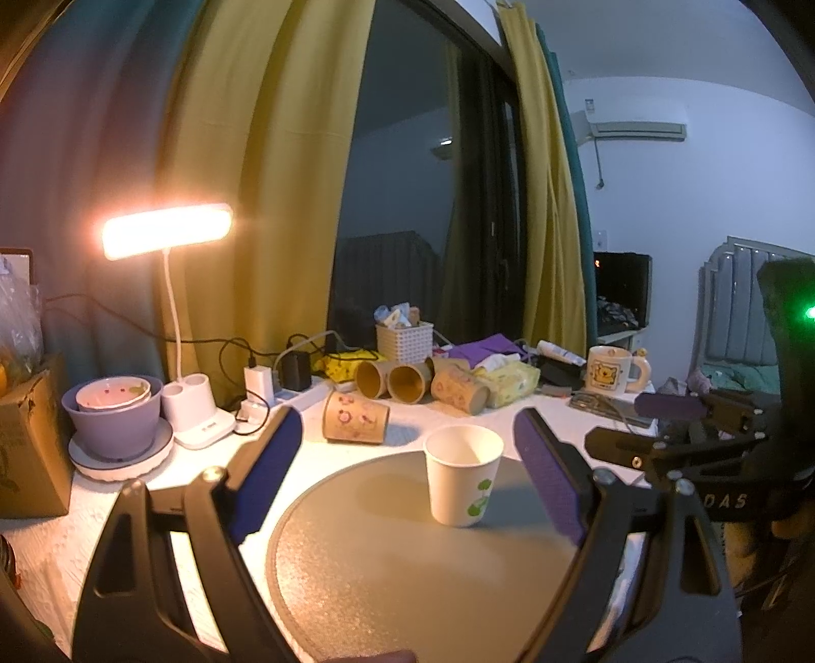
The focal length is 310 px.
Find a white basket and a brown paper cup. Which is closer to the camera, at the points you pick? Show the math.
White basket: at (411, 343), depth ≈ 65.8 cm
Brown paper cup: at (352, 417), depth ≈ 39.5 cm
Compare the depths: 39.5 < 65.8
Closer to the camera: brown paper cup
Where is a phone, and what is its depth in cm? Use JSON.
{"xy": [612, 408], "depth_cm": 44.5}
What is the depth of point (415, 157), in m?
1.016
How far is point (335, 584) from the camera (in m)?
0.177
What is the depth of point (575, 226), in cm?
113.2
